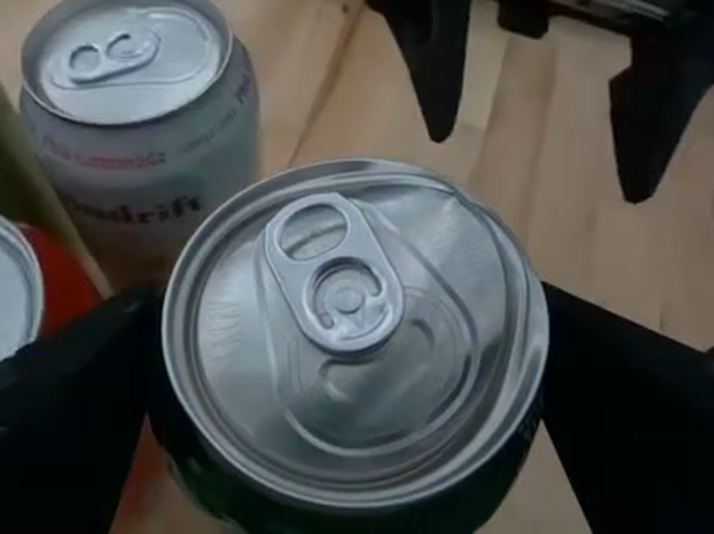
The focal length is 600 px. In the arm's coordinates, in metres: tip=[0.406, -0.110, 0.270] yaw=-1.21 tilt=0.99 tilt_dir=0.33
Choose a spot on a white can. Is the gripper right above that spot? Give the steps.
White can: at (145, 114)
Where the gripper would land: (340, 312)
Error right in the picture ≈ -0.044 m
Error up in the picture ≈ 0.052 m
Picture right, in the arm's axes = (cos(yaw), sin(yaw)) = (cos(-1.21), sin(-1.21)) = (0.353, -0.936)
Picture up, in the arm's axes = (-sin(yaw), cos(yaw)) = (0.936, 0.353)
Move = error right * picture right + error up * picture up = -0.044 * (0.353, -0.936) + 0.052 * (0.936, 0.353) = (0.033, 0.060) m
Target = tip + move = (0.406, -0.110) + (0.033, 0.060) = (0.439, -0.050) m
Distance to move = sqrt(0.033^2 + 0.060^2) = 0.068 m
Lined up (within 0.02 m)? 0.068 >= 0.02, so no
